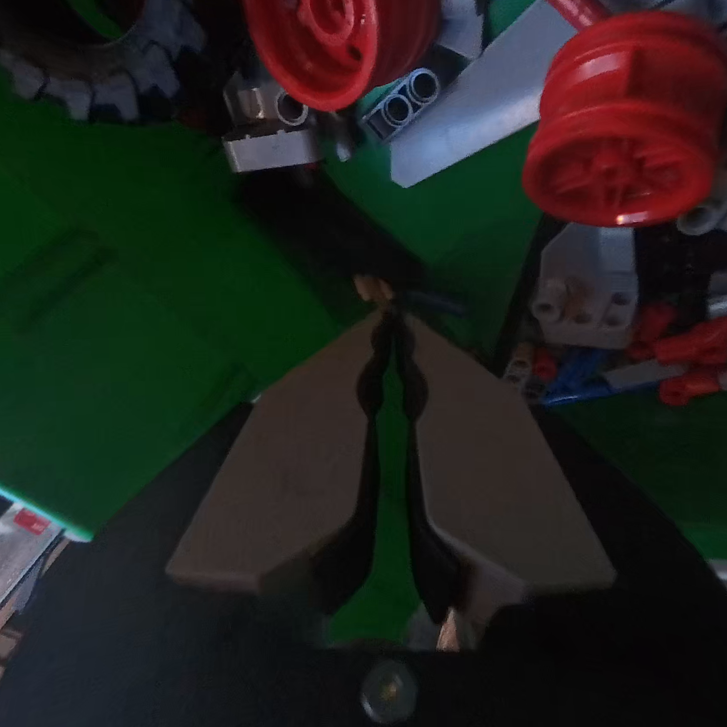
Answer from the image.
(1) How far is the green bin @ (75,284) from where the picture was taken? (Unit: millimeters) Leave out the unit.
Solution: 109
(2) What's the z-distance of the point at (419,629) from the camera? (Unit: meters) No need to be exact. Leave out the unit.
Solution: 0.16
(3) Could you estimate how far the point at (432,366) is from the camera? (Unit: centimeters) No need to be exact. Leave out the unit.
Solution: 11
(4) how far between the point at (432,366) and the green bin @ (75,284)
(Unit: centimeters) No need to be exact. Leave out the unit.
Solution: 8
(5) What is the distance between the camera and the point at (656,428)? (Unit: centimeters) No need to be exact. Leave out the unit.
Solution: 13
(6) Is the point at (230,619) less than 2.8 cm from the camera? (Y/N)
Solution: N
